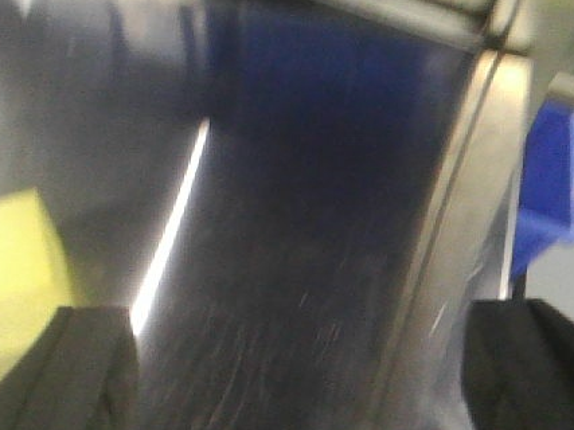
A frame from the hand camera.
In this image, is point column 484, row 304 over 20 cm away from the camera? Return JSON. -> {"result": false}
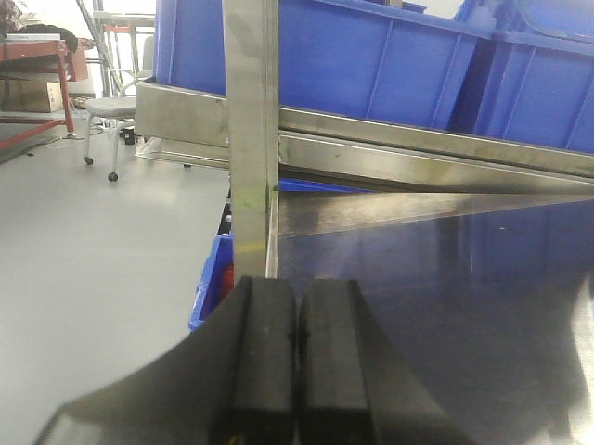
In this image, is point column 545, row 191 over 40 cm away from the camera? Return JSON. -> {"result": true}
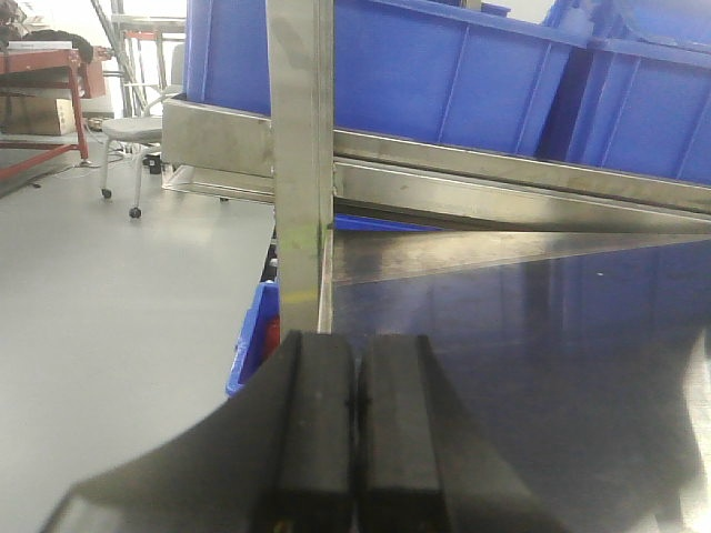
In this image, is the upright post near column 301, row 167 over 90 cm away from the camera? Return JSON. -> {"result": false}
